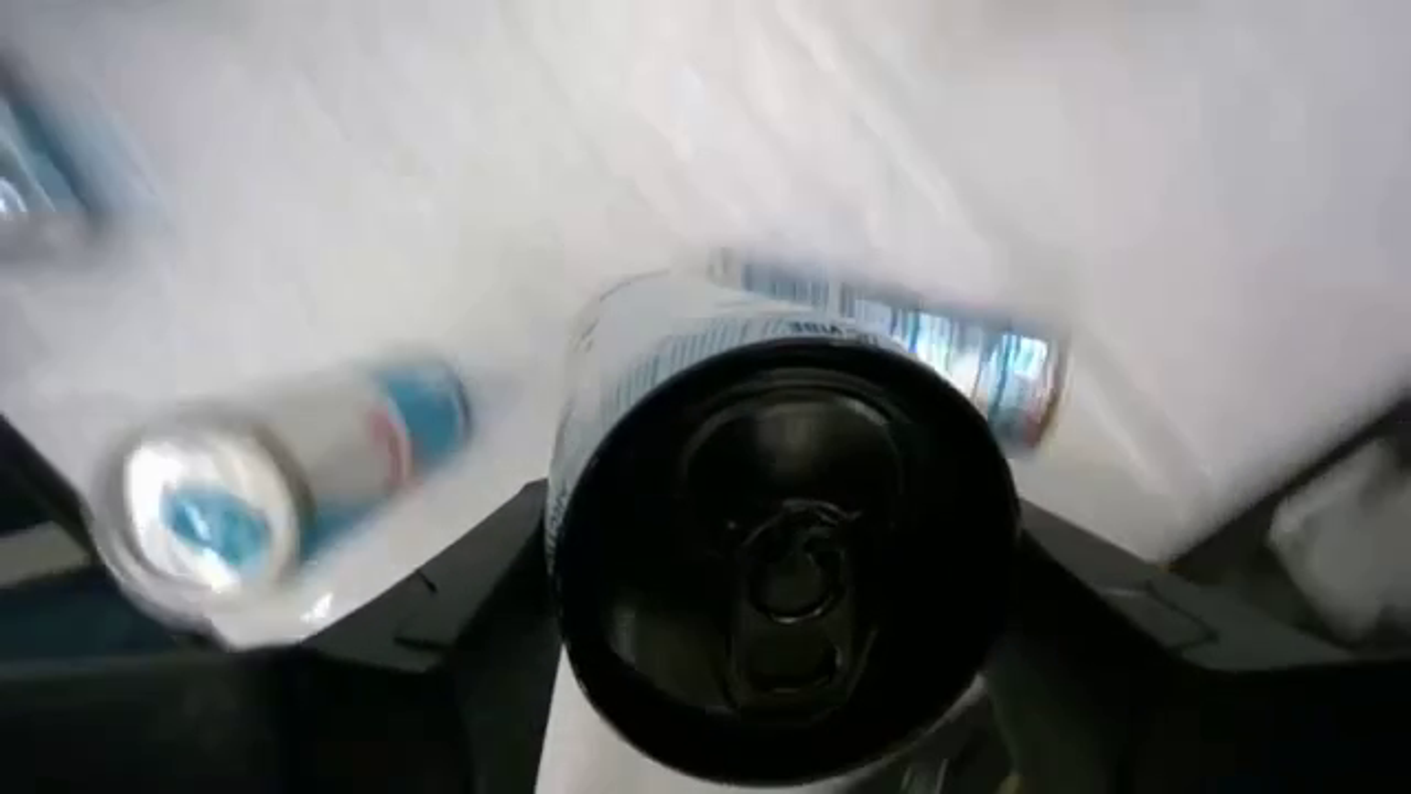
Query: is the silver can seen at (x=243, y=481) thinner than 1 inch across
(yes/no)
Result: no
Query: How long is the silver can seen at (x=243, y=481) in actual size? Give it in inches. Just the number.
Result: 5.5
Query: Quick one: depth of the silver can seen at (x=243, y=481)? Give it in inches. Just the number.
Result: 7.2
